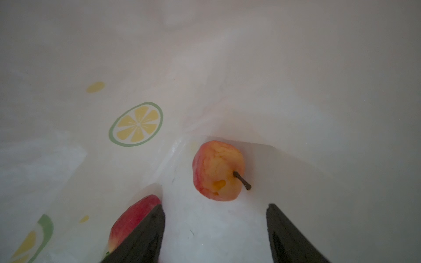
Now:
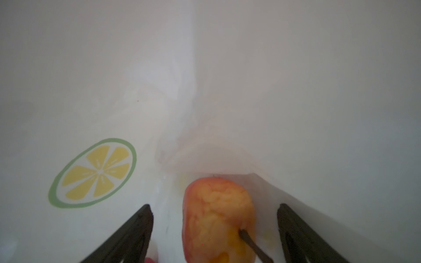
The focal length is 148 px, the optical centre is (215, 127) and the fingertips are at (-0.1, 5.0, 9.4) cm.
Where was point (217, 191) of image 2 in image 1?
[224, 147]
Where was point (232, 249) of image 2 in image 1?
[228, 180]
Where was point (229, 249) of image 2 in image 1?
[226, 179]
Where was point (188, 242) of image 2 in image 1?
[202, 171]
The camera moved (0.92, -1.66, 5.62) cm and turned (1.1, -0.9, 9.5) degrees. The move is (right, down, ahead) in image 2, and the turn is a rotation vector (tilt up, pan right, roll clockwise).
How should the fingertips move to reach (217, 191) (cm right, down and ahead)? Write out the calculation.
Match in image 1: (224, 147)
Lens distortion: small
With the camera's turn undone = (224, 147) rotated by (-1.1, 0.9, -9.5) degrees = (230, 148)
Shift in y = 148 - 191 = -43 px
Pixels from centre = 148 - 127 = 21 px
Depth = (focal length * move down - pixels from centre * move ahead) / shift = (148 * (-1.66) - 21 * 5.62) / (-43) = (-245.68 - 118.02) / (-43) = -363.7 / (-43) = 8.5 cm
Right of the camera ~ 0.1 cm
Down from the camera ~ 3.4 cm
From the fingertips = (right, down, depth) - fingertips = (0.1, 3.4, 8.5) - (-0.1, 5.0, 9.4) = (0.2, -1.6, -0.9) cm
Between the fingers? no
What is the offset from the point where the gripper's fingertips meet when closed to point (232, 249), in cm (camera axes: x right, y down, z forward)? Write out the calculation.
Match in image 1: (228, 180)
Lens distortion: small
With the camera's turn undone = (228, 180) rotated by (-1.1, 0.9, -9.5) degrees = (239, 180)
Shift in y = 180 - 249 = -69 px
Pixels from centre = 180 - 127 = 53 px
Depth = (focal length * move down - pixels from centre * move ahead) / shift = (148 * (-1.66) - 53 * 5.62) / (-69) = (-245.68 - 297.86) / (-69) = -543.54 / (-69) = 7.9 cm
Right of the camera ~ 0.9 cm
Down from the camera ~ 6.1 cm
From the fingertips = (right, down, depth) - fingertips = (0.9, 6.1, 7.9) - (-0.1, 5.0, 9.4) = (1.0, 1.1, -1.5) cm
Between the fingers? yes
